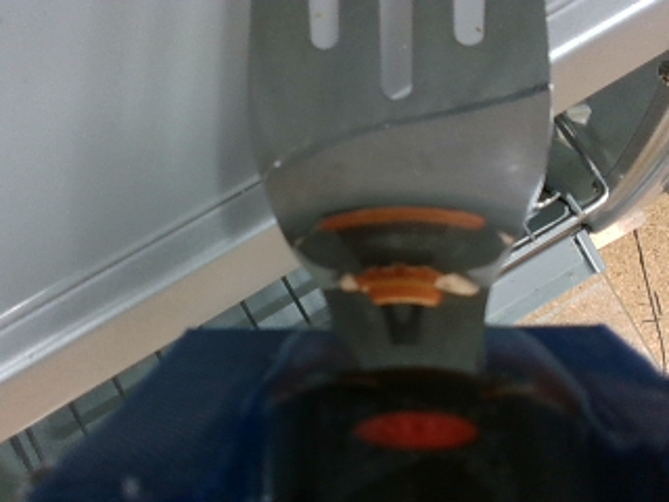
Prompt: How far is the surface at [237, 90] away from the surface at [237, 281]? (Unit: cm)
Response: 4.0 cm

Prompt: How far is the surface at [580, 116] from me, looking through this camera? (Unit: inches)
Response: 9.6 in

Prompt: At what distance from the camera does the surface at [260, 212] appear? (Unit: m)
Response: 0.133 m

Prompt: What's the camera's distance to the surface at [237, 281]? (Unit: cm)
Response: 13.8 cm

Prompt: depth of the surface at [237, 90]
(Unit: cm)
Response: 13.4 cm

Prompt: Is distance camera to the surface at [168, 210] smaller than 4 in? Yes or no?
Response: No

